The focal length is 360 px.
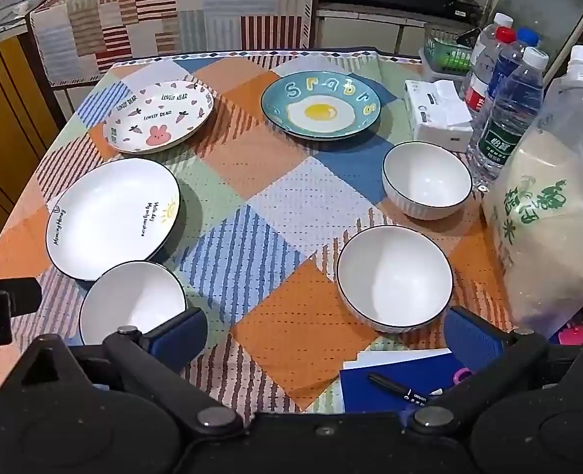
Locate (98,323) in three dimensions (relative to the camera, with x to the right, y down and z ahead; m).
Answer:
(-0.203, 0.090, 0.342)

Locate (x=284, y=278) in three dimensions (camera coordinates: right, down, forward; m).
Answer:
(-0.009, 0.046, 0.417)

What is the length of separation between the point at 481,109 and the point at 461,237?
212 mm

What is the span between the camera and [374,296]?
390mm

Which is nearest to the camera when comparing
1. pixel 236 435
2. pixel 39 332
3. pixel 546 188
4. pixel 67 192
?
pixel 236 435

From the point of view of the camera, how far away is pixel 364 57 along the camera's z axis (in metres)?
0.716

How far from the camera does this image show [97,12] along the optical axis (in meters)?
1.206

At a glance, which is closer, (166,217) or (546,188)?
(546,188)

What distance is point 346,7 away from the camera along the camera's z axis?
4.106 ft

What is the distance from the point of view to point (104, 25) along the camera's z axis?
4.141 feet

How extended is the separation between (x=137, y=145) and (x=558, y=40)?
100.8 cm

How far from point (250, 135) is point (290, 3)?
988mm

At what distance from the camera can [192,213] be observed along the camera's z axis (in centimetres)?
47.6

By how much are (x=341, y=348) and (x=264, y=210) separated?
0.668 feet

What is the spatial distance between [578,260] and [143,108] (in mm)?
684

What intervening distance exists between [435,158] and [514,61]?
0.180 meters

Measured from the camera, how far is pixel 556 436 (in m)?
0.041

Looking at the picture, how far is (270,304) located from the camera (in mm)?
398

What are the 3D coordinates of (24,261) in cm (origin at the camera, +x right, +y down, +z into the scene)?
(-38.3, 3.7, 42.6)

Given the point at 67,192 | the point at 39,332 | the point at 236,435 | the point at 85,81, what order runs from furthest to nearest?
1. the point at 85,81
2. the point at 67,192
3. the point at 39,332
4. the point at 236,435

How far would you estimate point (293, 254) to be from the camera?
433mm

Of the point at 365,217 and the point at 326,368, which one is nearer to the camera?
the point at 326,368

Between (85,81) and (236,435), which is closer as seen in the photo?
(236,435)
